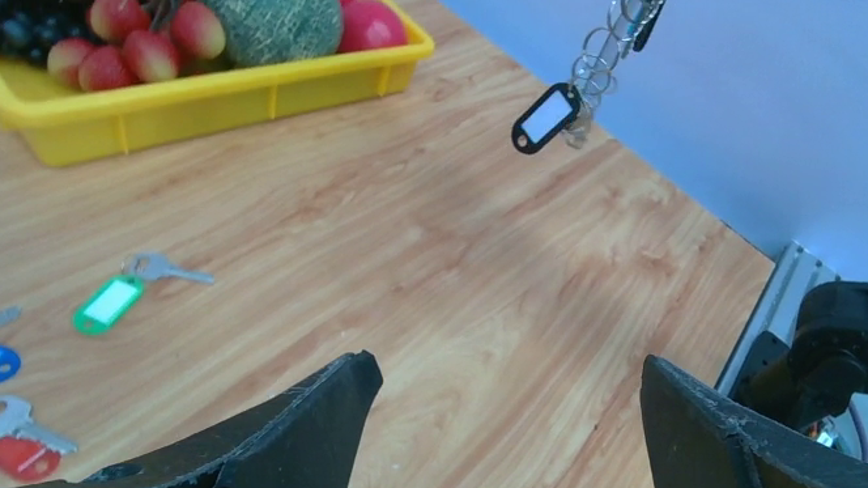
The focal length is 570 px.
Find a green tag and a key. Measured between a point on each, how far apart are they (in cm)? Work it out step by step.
Green tag: at (110, 302), depth ≈ 36.0 cm
Key: at (148, 266), depth ≈ 38.7 cm
Difference across the image ≈ 2.6 cm
Depth difference = 38.7 - 36.0 = 2.7 cm
Total distance = √(difference across the image² + depth difference²) = √(2.6² + 2.7²) = 3.7 cm
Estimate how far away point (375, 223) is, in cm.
49.1
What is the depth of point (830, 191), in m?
0.690
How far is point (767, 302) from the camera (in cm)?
64.1
